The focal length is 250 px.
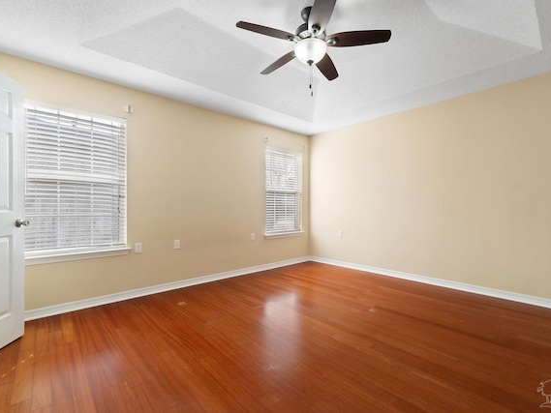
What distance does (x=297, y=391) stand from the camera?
1.54 metres

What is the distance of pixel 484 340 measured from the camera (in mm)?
2082

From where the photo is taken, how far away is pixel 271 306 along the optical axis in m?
2.88

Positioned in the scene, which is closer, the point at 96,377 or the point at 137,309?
the point at 96,377

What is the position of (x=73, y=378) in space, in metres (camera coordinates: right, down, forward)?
(-1.32, 1.13, 1.70)

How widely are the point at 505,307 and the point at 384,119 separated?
3.00 m

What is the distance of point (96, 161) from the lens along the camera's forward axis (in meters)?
2.97

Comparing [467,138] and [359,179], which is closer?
[467,138]

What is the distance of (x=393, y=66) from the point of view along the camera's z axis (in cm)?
288

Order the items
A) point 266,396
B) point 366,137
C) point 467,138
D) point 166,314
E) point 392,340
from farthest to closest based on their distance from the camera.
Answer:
point 366,137 > point 467,138 > point 166,314 > point 392,340 > point 266,396

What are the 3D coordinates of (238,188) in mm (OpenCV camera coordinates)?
(-600, -303, 4201)

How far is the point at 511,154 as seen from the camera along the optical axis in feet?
9.84

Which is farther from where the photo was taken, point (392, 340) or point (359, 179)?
point (359, 179)

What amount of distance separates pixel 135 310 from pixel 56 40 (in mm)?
2719

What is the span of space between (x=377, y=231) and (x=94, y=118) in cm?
427

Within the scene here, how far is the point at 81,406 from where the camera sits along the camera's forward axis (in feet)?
4.76

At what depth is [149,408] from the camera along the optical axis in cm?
143

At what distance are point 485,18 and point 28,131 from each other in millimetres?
4480

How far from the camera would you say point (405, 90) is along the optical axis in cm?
323

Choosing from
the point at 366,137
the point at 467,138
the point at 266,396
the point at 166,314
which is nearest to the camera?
the point at 266,396

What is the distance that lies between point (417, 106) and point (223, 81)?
9.32 ft

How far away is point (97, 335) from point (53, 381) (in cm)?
62

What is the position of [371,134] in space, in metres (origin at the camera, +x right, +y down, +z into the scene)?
(1.65, -1.23, 4.30)
